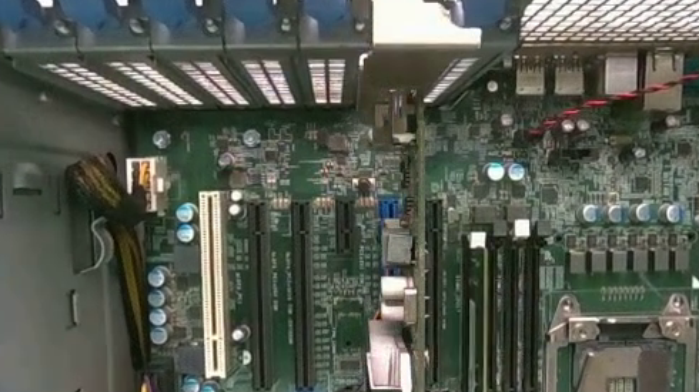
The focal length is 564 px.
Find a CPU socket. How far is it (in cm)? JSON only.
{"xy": [615, 381], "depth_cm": 27.7}
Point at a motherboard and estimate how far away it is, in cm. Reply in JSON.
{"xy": [330, 174], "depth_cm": 26.6}
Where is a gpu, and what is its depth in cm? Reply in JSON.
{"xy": [391, 390], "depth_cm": 13.9}
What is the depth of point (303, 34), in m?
0.155
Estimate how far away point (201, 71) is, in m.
0.184
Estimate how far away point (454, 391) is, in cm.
27.4
